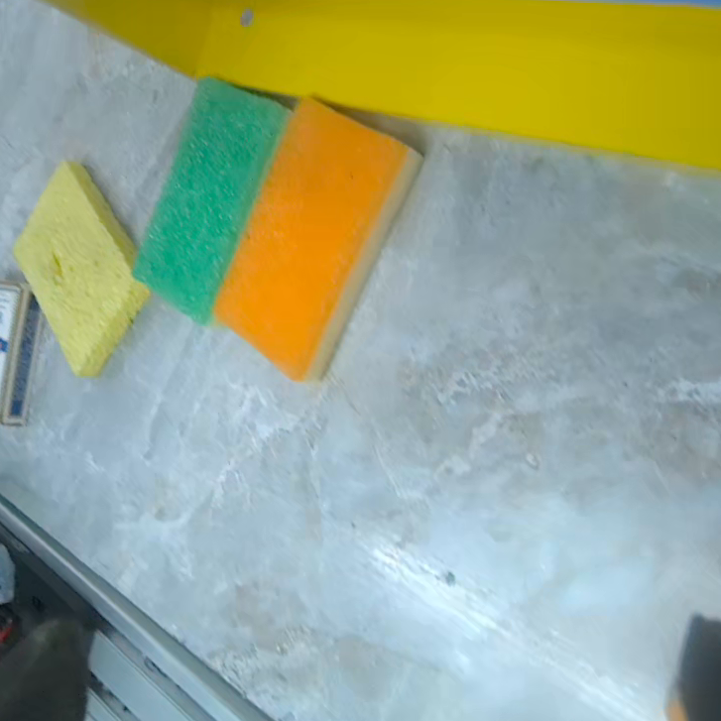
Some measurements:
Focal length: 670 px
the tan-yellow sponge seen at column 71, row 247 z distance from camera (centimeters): 43
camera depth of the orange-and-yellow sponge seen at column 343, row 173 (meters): 0.31
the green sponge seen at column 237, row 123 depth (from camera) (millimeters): 357
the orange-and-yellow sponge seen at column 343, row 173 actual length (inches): 4
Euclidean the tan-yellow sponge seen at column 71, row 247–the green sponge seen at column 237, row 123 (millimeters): 152
